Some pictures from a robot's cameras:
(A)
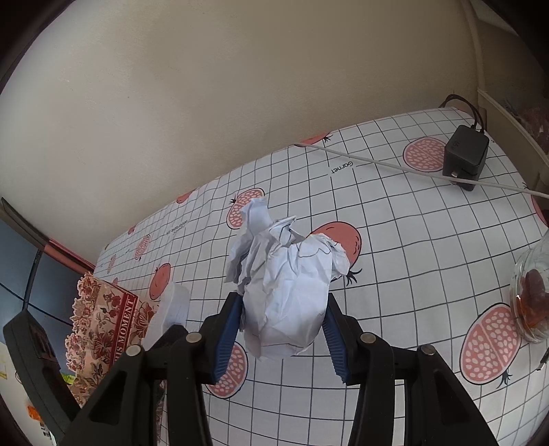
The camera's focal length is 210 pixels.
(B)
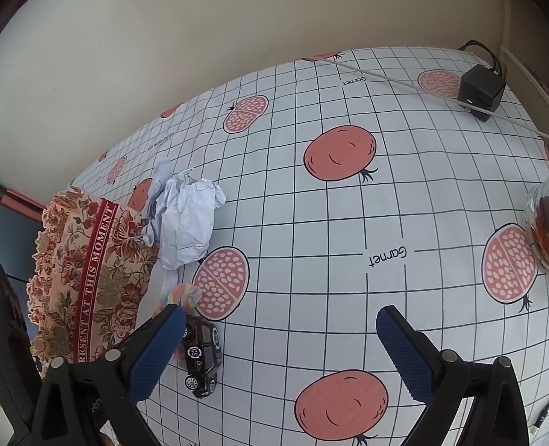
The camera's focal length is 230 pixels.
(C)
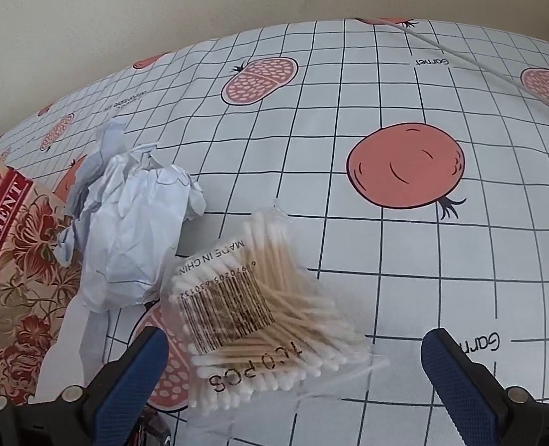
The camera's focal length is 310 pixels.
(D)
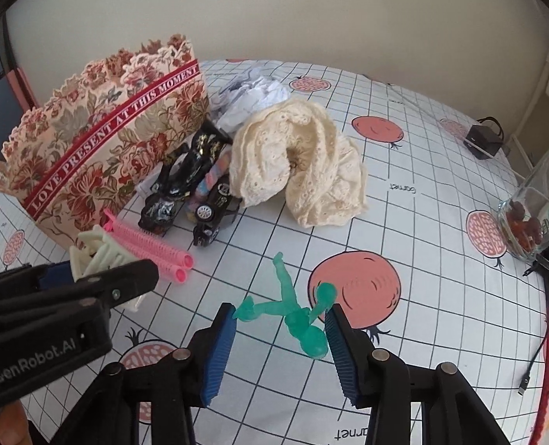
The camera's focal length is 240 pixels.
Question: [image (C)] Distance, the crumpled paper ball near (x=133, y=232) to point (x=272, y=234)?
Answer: Estimated: 6.0 cm.

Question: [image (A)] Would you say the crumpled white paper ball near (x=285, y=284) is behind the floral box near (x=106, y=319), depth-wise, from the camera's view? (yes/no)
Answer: No.

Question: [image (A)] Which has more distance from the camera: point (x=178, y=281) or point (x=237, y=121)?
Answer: Point (x=237, y=121), it's more distant.

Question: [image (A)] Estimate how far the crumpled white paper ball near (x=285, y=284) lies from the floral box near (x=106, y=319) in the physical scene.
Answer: ~22.1 cm

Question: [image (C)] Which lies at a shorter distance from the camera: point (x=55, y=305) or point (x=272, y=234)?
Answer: point (x=272, y=234)

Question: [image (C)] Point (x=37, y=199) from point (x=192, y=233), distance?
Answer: I get 10.5 cm.

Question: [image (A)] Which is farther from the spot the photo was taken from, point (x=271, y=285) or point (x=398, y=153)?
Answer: I'd go with point (x=398, y=153).

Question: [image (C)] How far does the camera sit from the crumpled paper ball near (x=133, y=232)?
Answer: The crumpled paper ball near (x=133, y=232) sits about 12.0 cm away.

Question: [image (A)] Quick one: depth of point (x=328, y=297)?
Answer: It's roughly 10.8 cm from the lens.

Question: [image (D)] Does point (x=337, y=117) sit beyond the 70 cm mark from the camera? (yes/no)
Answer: No.

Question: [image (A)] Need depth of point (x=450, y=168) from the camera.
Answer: It's about 14.9 cm away.

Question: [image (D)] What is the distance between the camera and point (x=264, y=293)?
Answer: Its depth is about 16.0 cm.

